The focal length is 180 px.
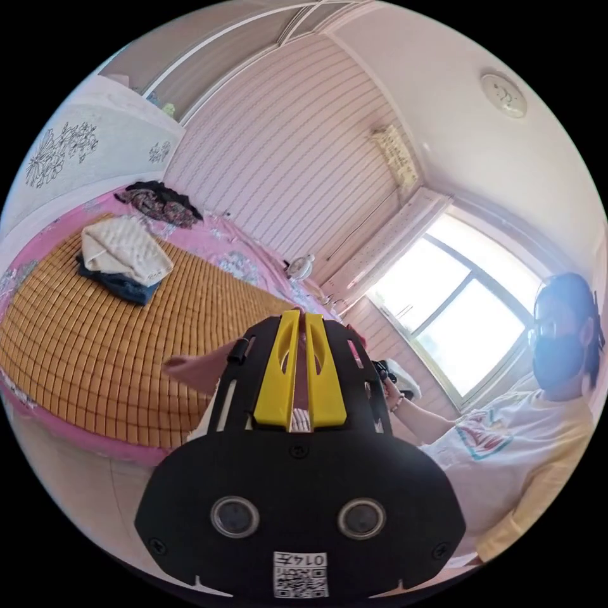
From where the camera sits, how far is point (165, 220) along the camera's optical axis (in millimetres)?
929

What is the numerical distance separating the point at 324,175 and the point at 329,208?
0.499 meters

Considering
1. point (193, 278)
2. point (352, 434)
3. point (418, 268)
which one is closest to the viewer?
point (352, 434)

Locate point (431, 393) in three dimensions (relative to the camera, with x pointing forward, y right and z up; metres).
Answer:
(1.762, 1.557, -1.033)

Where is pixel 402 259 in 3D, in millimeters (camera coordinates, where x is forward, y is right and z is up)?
(2726, 1635, 880)

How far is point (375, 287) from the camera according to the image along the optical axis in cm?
289.1

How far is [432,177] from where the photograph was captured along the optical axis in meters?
2.011

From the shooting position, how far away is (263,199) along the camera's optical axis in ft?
6.641

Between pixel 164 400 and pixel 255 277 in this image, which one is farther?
pixel 255 277

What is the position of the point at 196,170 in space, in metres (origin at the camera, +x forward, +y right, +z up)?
(1.460, -1.301, 1.649)

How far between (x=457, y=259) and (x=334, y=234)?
201.8cm

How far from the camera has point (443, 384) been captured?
1.770 meters

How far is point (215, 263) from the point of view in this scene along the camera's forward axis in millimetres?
1082

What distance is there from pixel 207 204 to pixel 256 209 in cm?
65.1

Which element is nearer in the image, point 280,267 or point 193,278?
point 193,278

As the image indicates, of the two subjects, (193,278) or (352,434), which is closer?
(352,434)

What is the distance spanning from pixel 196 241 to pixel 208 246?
100 mm

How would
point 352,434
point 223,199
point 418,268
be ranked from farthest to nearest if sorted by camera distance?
point 418,268
point 223,199
point 352,434

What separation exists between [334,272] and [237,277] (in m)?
2.311

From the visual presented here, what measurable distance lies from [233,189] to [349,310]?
2.508 m

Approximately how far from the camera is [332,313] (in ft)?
7.206

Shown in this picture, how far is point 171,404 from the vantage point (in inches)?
14.24

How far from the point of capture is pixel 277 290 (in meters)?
1.520
